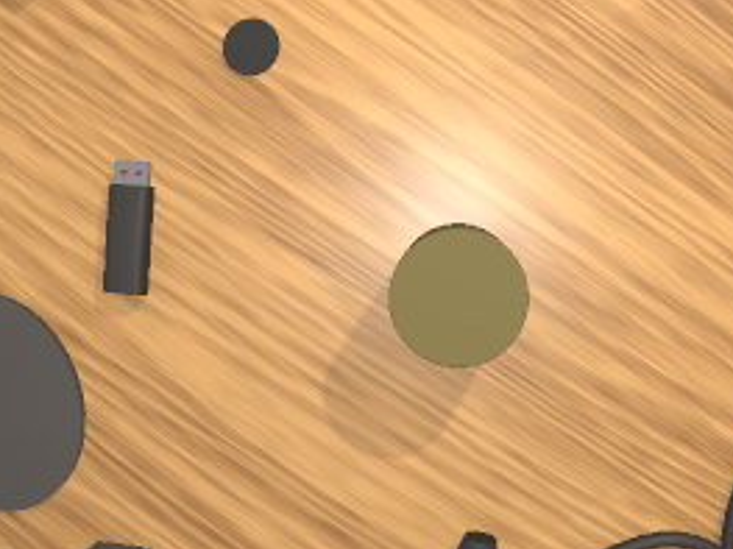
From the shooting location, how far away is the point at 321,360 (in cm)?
30.6

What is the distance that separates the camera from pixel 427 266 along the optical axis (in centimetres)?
25.8

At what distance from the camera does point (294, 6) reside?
293 millimetres

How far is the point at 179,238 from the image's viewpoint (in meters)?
0.306

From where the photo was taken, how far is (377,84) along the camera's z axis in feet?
0.962

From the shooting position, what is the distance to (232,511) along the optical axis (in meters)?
0.316

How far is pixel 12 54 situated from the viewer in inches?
12.06

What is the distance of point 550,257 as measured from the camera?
29.3cm
